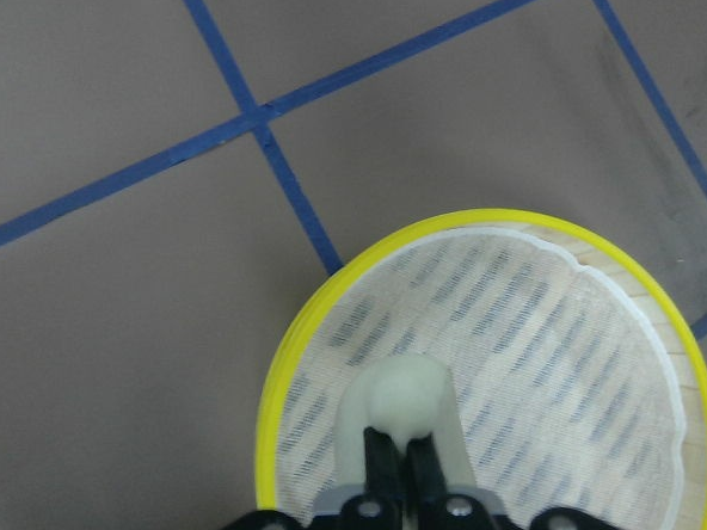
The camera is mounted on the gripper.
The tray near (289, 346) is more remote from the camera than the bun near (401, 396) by 3.3 inches.
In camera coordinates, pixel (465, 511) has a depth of 4.4 inches.
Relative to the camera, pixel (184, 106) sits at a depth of 11.8 inches.
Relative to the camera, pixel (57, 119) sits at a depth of 11.3 inches.
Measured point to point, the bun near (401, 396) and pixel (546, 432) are 7.1 inches apart.
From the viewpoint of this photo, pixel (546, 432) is 11.7 inches away.
